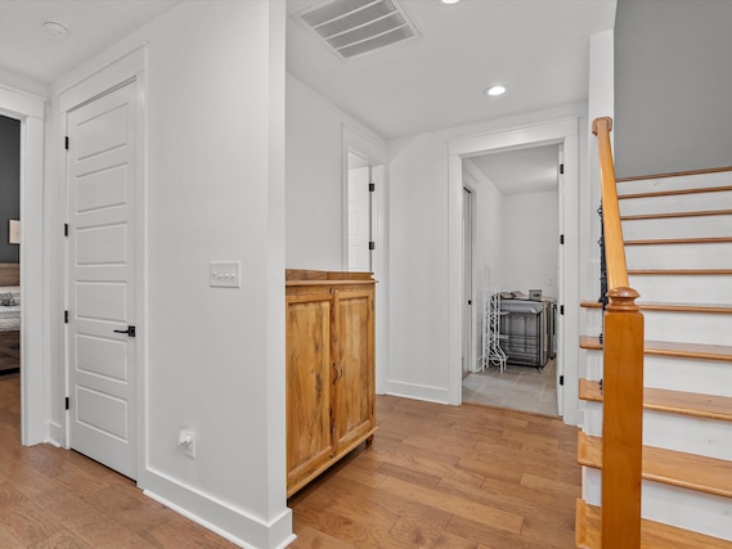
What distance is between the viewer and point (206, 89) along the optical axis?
6.25 feet

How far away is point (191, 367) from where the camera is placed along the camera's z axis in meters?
1.96

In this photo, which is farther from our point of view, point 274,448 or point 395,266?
point 395,266

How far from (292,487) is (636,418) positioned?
1.62 m

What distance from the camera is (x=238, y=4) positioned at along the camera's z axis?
1.79 meters

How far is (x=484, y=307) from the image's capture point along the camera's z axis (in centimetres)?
554

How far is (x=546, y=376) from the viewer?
5027 mm

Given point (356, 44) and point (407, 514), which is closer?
point (407, 514)

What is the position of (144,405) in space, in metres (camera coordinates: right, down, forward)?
(-1.25, 0.74, 2.15)

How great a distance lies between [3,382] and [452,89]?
565cm

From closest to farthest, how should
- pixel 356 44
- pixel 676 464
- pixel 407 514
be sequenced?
1. pixel 676 464
2. pixel 407 514
3. pixel 356 44

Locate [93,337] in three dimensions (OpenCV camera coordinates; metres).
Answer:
(-1.80, 0.41, 2.49)

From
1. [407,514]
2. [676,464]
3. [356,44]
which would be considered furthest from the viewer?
[356,44]

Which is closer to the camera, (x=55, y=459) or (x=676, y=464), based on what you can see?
(x=676, y=464)

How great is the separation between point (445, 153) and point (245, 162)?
102 inches

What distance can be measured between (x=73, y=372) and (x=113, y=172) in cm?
141

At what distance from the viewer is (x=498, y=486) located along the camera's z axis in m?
2.31

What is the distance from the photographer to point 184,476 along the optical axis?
6.54 ft

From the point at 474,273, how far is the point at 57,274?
4380 mm

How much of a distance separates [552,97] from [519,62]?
697mm

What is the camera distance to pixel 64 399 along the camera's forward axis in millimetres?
2656

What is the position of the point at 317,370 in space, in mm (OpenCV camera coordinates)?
(-280, 545, 2200)

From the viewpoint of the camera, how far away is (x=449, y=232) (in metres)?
3.87
